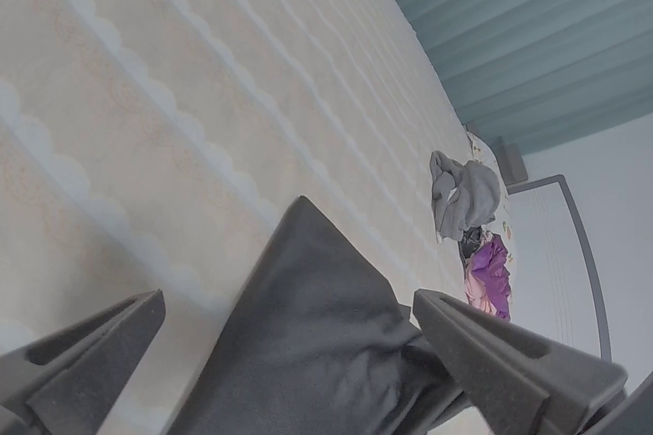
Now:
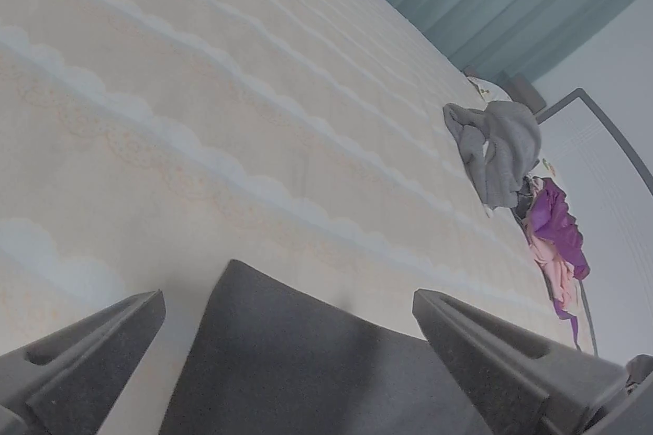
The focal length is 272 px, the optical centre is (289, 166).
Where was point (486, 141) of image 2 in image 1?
[455, 187]
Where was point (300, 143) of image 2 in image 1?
[339, 148]
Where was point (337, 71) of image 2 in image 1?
[368, 107]
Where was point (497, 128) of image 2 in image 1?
[467, 181]
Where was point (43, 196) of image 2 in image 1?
[227, 136]
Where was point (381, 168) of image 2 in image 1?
[376, 179]
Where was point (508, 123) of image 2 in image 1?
[475, 180]
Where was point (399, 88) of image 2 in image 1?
[405, 128]
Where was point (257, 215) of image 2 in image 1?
[313, 180]
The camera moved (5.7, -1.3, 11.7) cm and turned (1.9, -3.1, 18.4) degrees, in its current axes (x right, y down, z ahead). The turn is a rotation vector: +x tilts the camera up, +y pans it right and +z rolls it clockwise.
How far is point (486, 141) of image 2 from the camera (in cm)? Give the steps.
Same point in image 1: (455, 187)
Lens distortion: too large to triangulate
Depth ≈ 37.2 cm
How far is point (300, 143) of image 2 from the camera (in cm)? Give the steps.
Same point in image 1: (339, 148)
Lens distortion: small
Without the rotation = (339, 148) rotated by (-1.9, 3.1, -18.4) degrees = (347, 139)
Disparity in x = 347 − 300 = 47 px
Pixels from centre = 347 − 289 = 58 px
Depth = (focal length × move right − pixels from centre × move ahead) / disparity = (272 × 5.7 − 58 × 11.7) / 47 = (1550.4 − 678.6) / 47 = 871.8 / 47 = 18.5 cm
